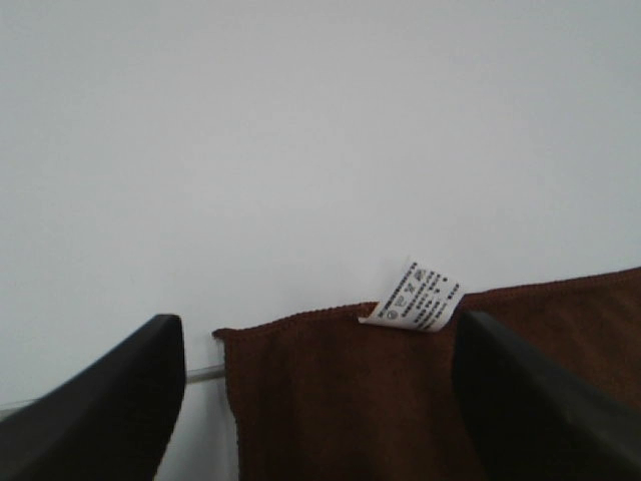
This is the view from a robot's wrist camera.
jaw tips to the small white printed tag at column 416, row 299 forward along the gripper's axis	6.5 cm
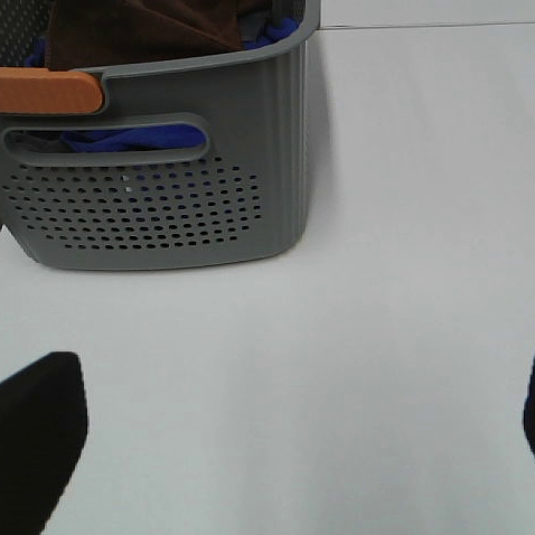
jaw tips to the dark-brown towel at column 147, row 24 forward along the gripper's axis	35.2 cm
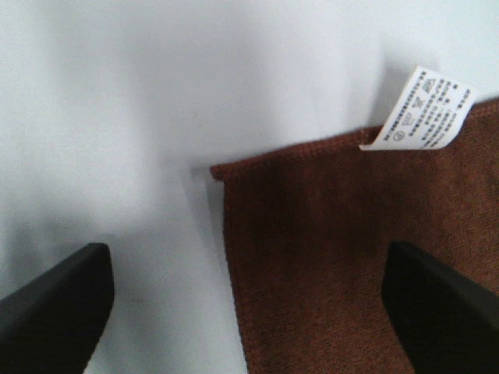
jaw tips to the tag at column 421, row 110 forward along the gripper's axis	2.2 cm
